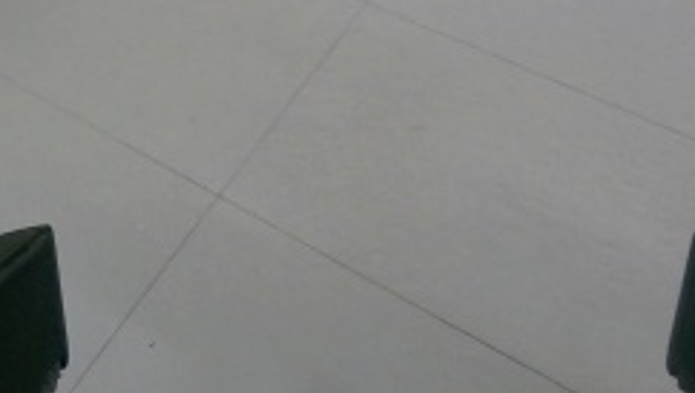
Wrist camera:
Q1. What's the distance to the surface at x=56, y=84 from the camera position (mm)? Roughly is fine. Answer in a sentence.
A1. It's 213 mm away.

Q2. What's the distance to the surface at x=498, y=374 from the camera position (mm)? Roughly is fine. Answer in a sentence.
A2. It's 169 mm away.

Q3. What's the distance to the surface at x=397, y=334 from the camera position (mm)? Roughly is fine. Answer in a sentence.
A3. It's 174 mm away.

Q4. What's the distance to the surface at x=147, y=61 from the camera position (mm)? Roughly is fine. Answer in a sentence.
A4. It's 218 mm away.

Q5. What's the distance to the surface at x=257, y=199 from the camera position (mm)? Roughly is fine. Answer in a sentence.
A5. It's 194 mm away.

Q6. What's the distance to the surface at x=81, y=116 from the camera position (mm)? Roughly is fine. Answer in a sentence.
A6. It's 207 mm away.

